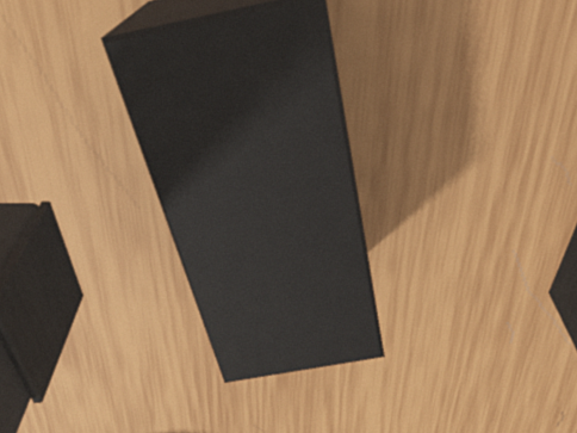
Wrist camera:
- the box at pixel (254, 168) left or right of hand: left
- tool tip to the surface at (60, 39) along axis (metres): 0.04
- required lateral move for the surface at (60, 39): left
